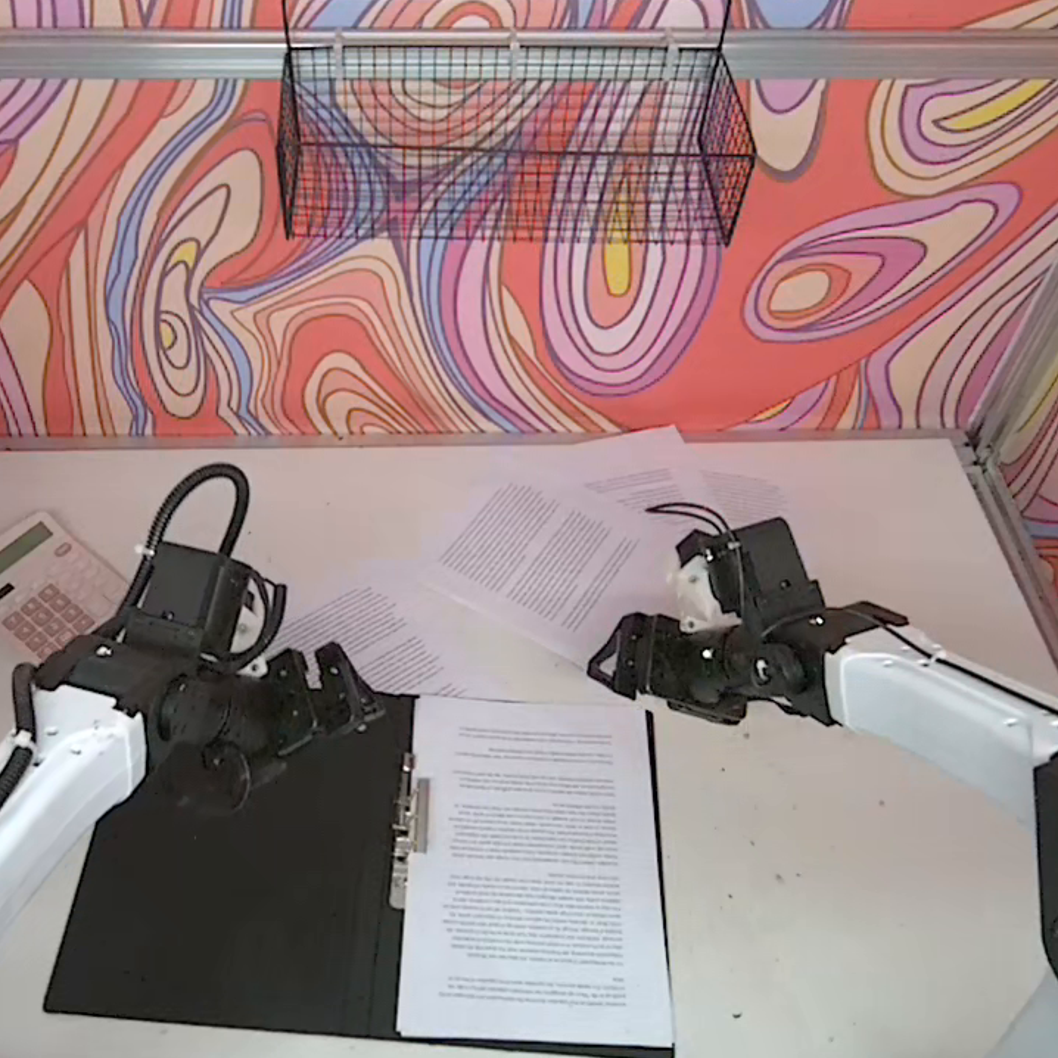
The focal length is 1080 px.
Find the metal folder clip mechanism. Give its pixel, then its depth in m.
(414, 825), 0.921 m
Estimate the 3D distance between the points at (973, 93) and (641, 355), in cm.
39.5
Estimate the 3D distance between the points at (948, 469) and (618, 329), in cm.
41.8
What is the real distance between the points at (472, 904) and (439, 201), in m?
0.66
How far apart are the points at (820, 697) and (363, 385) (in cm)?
68.8
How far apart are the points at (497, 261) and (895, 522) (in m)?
0.52
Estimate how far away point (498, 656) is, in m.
1.06
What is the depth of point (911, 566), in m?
1.13
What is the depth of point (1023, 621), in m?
1.10
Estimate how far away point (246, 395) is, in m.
1.23
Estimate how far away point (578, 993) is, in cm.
84.7
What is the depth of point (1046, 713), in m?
0.55
